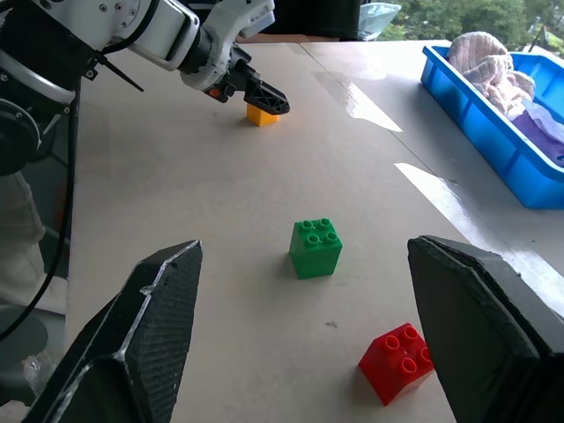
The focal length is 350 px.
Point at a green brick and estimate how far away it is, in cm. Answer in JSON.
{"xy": [315, 244], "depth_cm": 25.3}
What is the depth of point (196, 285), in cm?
9.8
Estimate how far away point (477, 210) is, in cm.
35.6
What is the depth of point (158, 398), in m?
0.067
